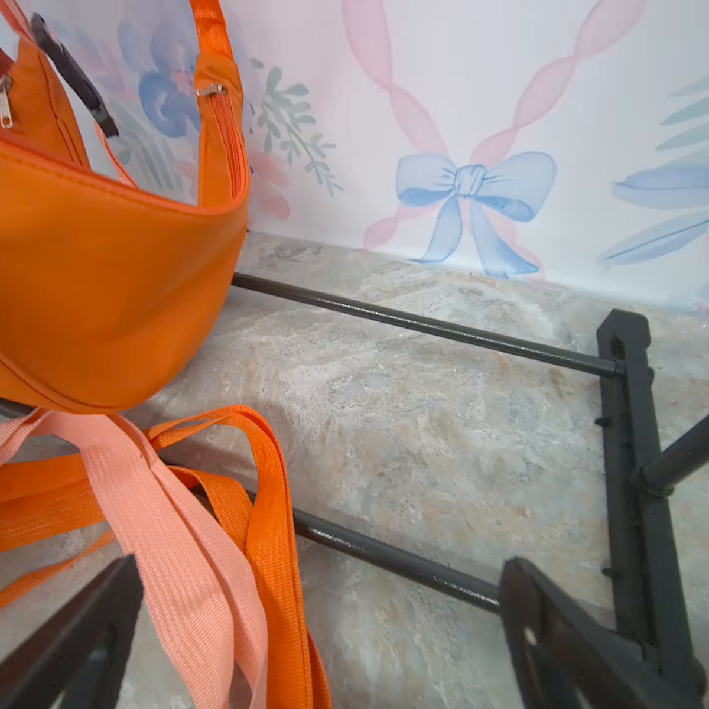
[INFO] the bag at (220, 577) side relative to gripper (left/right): left
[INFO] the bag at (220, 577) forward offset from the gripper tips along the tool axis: 3.2 in
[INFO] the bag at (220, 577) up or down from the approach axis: down
